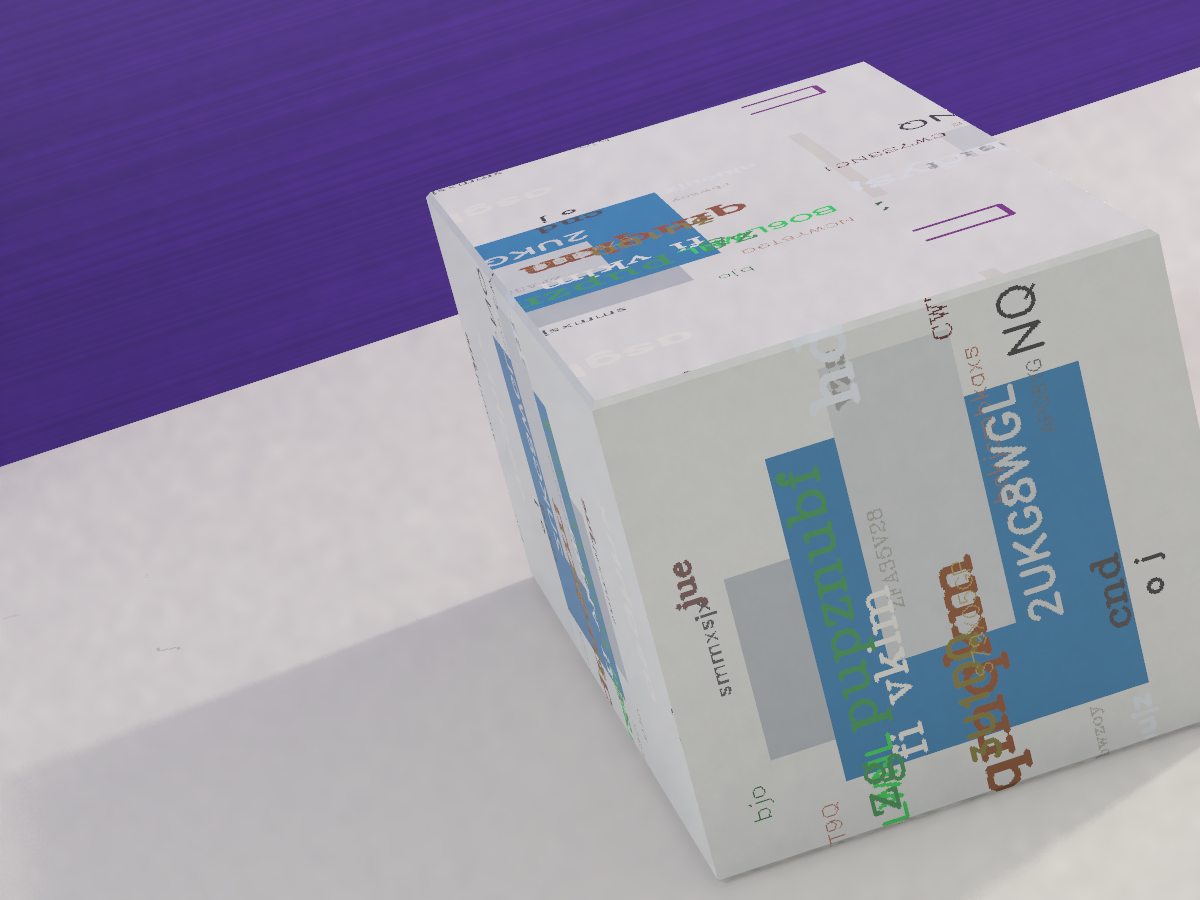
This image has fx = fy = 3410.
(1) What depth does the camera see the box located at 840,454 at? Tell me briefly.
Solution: 0.406 metres or so.
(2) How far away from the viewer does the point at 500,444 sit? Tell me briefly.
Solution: That's 0.521 metres.
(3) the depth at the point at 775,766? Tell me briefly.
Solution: Depth: 0.415 metres.
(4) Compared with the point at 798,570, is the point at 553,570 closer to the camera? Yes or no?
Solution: No.
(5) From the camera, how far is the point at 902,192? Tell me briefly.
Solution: The depth is 0.449 metres.
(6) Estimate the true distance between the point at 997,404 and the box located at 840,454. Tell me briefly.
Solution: Estimated: 0.020 metres.
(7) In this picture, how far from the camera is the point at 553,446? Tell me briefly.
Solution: It's about 0.450 metres away.
